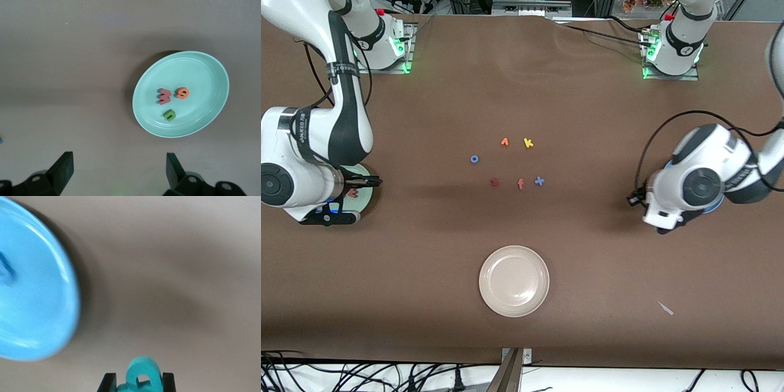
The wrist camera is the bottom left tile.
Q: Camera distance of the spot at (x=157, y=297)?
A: 263mm.
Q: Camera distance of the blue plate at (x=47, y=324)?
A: 303mm.
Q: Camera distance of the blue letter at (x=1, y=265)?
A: 292mm.
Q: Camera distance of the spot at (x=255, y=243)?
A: 217mm.
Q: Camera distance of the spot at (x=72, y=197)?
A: 248mm.
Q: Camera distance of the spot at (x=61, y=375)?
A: 346mm.
